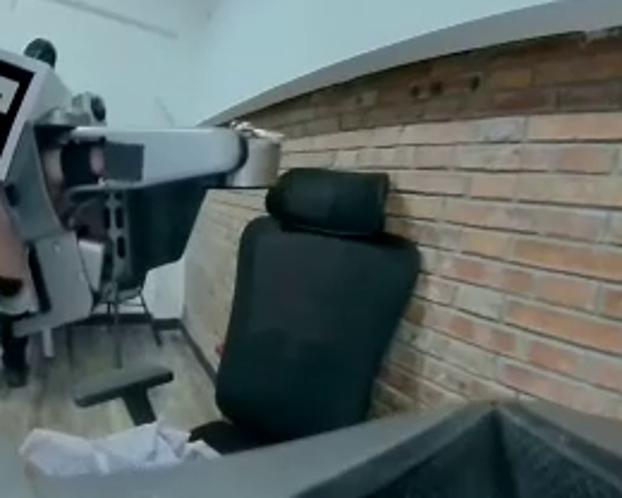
Judging by depth only, is the spot at pixel (x=549, y=271) nearer to the viewer than the spot at pixel (x=259, y=154)? True or false?
false
What's the camera's distance to the spot at pixel (x=285, y=199)?
Estimated at 1019 mm.
Please tell me the depth of the spot at pixel (x=400, y=147) as seen from the camera.
Roughly 899 mm.
